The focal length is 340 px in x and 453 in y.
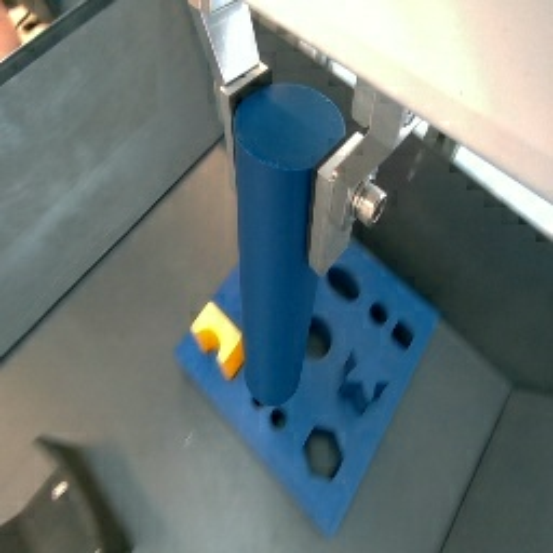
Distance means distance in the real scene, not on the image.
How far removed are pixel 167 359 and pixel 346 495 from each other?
0.257m

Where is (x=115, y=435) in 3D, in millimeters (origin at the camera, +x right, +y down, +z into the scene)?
(-195, 150, 421)

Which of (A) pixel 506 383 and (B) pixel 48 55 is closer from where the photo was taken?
(A) pixel 506 383

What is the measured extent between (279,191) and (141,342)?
1.305ft

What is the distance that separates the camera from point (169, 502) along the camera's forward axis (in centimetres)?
39.3

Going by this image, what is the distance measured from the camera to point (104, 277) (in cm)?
49.8

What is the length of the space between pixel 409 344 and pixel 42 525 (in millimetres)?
458

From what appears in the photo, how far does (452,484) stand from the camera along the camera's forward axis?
1.270 feet

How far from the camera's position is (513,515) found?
34.0 centimetres

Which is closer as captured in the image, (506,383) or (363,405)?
(363,405)

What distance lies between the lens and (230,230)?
0.518m

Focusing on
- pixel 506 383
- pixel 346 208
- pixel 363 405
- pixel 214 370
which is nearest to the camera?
pixel 346 208

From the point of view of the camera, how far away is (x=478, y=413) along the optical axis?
1.354 ft

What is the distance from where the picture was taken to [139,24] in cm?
50.6

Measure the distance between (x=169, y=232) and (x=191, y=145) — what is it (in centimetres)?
11.9

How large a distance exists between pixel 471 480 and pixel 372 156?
1.320ft

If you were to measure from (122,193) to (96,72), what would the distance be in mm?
132

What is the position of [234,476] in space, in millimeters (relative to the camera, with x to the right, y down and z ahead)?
(-43, 179, 400)

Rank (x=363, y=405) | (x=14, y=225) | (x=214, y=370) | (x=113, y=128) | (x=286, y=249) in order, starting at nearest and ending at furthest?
(x=286, y=249), (x=363, y=405), (x=214, y=370), (x=14, y=225), (x=113, y=128)

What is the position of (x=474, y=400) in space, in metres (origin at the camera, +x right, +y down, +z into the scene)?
(0.255, 0.117, 0.418)

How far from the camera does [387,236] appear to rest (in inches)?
18.27

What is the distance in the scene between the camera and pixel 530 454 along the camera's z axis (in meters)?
0.362

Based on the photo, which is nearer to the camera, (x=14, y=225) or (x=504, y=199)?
(x=504, y=199)
